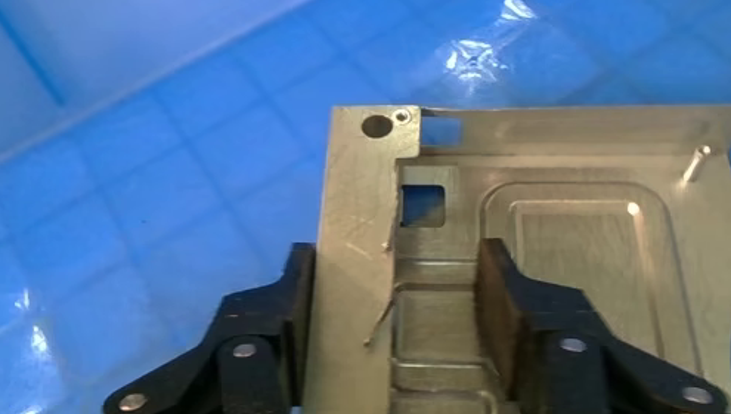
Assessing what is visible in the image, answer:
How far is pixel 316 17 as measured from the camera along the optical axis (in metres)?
0.289

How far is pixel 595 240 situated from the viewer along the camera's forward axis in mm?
187

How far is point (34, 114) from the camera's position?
0.856ft

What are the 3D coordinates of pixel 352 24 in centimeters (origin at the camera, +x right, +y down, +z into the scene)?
(-0.6, -7.8, 28.3)

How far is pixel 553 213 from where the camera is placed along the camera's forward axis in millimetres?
192

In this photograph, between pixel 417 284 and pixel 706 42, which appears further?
pixel 706 42

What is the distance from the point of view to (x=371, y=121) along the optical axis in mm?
194

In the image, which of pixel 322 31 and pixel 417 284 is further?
pixel 322 31

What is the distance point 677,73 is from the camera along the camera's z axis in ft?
0.795

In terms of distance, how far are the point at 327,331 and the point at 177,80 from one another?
0.166 m

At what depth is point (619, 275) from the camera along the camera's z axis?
0.180 m

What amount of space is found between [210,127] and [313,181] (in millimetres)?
54

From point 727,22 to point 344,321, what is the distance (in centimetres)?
20.0

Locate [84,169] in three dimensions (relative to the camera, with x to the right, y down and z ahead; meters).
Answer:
(-0.113, -0.015, 0.257)

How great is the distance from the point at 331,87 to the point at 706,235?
0.482 ft

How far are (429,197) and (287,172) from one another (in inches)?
2.60

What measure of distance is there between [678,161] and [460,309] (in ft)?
0.282

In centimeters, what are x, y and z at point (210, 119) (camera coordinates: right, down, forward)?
(-6.3, -3.5, 26.3)

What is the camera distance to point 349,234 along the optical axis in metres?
0.171

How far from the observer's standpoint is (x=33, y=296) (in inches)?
8.84
